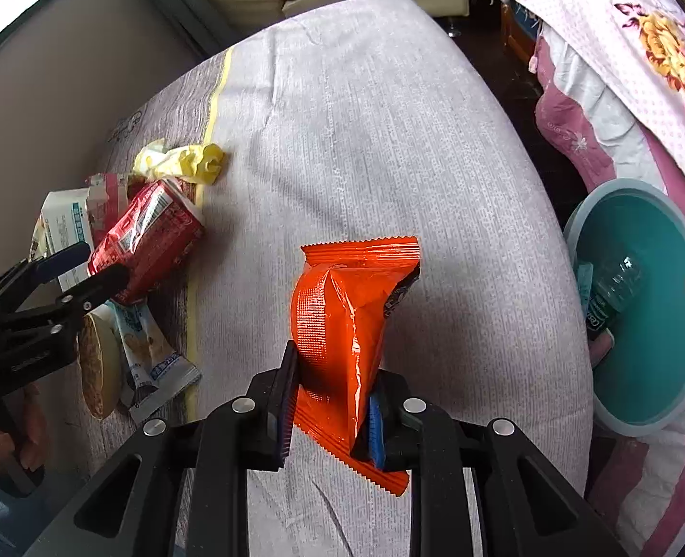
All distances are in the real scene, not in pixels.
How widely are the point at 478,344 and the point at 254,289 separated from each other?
0.141m

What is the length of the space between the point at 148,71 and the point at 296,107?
2.581 feet

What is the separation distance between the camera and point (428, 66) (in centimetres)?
19.4

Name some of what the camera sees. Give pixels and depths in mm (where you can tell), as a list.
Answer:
- teal basin (660, 375)
- orange snack packet (343, 313): 98 mm

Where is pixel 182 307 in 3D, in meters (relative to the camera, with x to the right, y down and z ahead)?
(-0.125, 0.023, 0.207)

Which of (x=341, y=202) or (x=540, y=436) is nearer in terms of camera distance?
(x=540, y=436)

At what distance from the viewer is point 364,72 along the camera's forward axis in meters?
0.212

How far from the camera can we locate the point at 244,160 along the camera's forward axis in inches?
8.67

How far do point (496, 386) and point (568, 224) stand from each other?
16.2cm

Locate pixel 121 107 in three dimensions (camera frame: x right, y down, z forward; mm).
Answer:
(-557, -439, 497)

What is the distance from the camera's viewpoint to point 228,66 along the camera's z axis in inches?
11.20

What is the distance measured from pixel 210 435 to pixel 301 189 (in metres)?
0.171

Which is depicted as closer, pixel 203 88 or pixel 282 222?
pixel 282 222

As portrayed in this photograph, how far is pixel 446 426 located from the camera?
0.068 m

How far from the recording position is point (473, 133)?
0.554 ft

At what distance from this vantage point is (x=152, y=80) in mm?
589

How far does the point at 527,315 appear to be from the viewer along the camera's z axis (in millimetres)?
136

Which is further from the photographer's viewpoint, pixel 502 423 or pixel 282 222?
pixel 282 222
